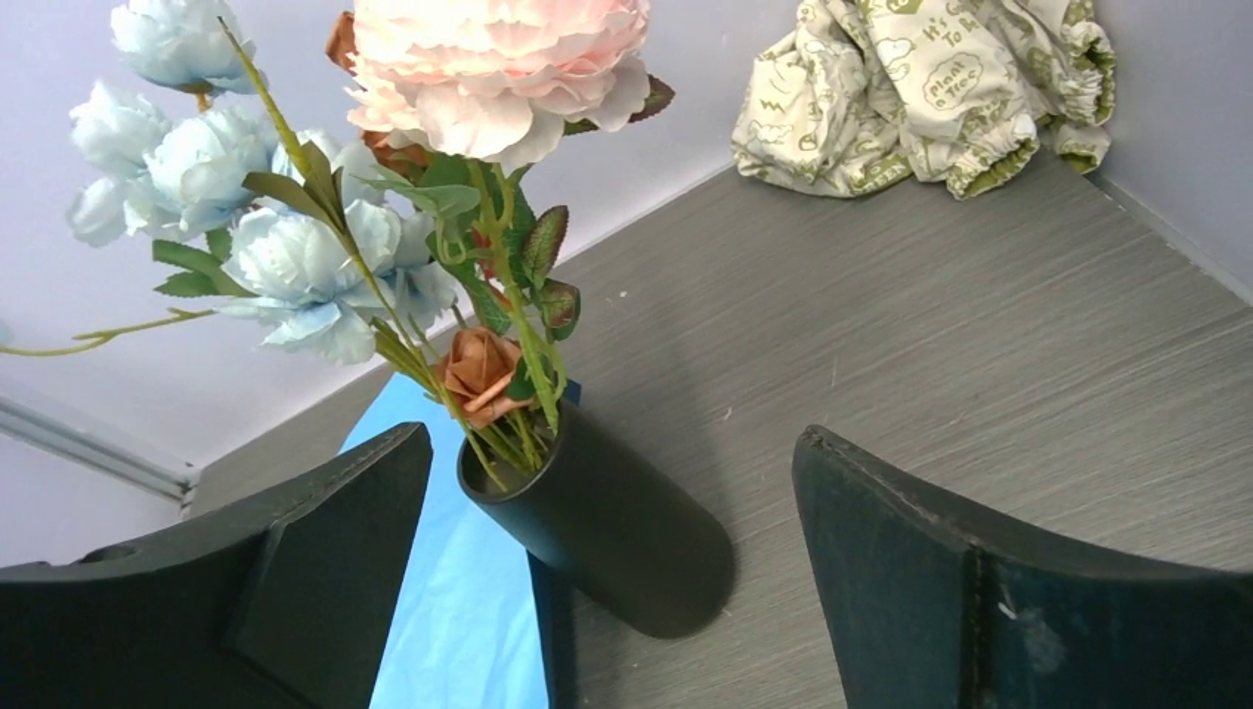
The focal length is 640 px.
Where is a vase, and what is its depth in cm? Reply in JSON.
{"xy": [602, 517], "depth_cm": 34.5}
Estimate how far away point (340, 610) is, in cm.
10.4
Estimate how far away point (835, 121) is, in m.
0.563
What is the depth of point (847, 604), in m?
0.115
